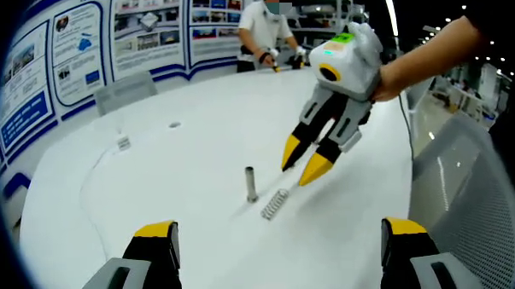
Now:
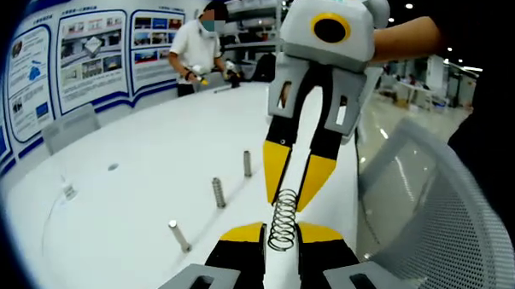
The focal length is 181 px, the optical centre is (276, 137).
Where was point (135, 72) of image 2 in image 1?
[193, 47]
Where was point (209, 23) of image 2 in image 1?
[274, 5]
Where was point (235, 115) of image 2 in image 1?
[298, 93]
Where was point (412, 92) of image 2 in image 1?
[464, 98]
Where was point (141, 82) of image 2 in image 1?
[199, 57]
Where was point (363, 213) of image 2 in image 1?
[412, 196]
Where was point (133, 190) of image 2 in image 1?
[197, 146]
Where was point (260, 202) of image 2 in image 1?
hidden
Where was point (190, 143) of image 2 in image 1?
[256, 112]
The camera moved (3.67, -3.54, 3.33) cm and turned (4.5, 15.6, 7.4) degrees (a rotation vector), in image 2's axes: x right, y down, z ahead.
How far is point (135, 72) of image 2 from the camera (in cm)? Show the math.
Same point in image 1: (193, 47)
Lens distortion: too large to triangulate
Estimated depth ≈ 161.7 cm
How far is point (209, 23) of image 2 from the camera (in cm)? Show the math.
Same point in image 1: (274, 5)
Lens distortion: too large to triangulate
Estimated depth ≈ 111.6 cm
